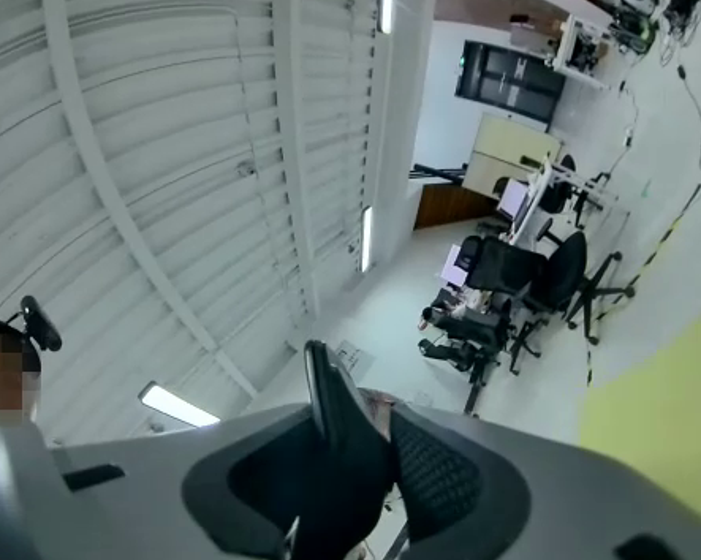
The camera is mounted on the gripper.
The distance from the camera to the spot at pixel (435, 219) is 244 inches.
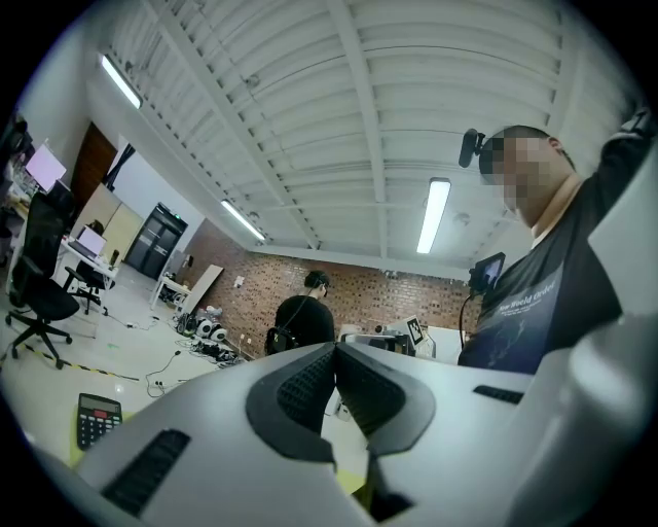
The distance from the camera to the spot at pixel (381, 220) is 83 inches.
